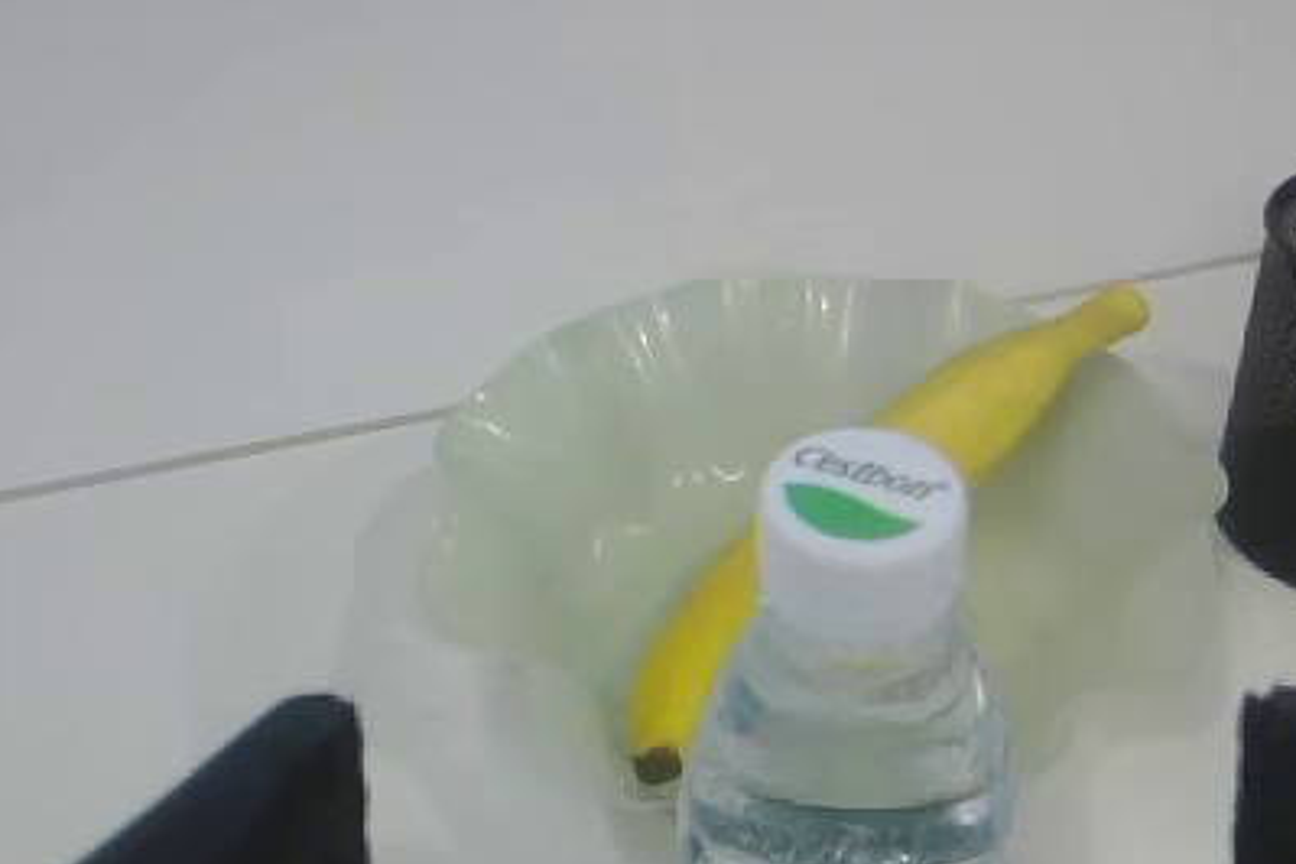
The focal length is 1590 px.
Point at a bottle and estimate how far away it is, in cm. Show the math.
Pixel: (846, 784)
Edges: (686, 821), (1011, 821)
Apparent span = 1011 − 686 = 325 px
Real span ≈ 5.5 cm
Distance from the camera = focal length × real span / apparent span = 1590 × 5.5 / 325 = 26.9 cm
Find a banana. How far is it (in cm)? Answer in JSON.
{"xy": [982, 401], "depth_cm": 46.0}
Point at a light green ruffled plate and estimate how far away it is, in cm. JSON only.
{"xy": [609, 453], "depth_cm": 48.1}
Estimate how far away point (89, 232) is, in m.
0.64
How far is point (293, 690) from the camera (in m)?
0.44
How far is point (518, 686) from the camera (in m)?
0.44
